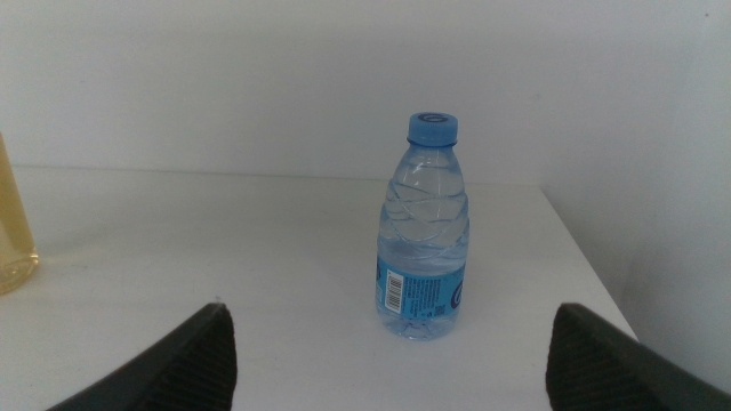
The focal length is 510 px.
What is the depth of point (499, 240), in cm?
52.1
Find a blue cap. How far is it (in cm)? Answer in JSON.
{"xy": [432, 126], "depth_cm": 32.6}
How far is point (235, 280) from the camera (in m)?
0.442
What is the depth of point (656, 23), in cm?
54.4
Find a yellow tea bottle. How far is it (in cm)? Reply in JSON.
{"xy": [18, 256], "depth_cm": 43.1}
